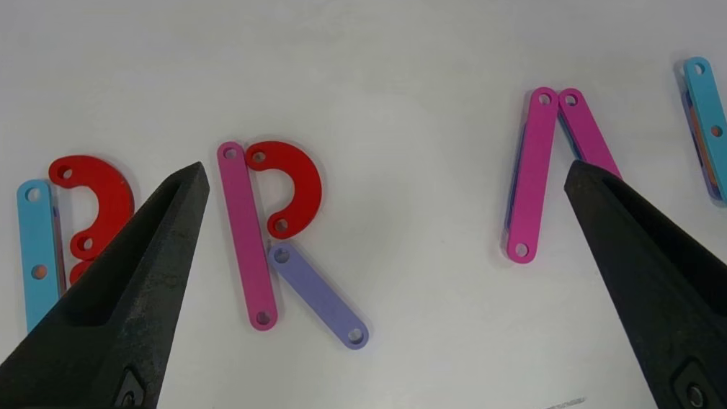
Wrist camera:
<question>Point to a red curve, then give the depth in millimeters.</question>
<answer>x=309, y=187, 325 mm</answer>
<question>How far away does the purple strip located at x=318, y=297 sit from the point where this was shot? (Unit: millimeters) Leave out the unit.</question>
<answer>307</answer>
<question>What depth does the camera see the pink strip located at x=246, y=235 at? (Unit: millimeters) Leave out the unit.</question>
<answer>311</answer>
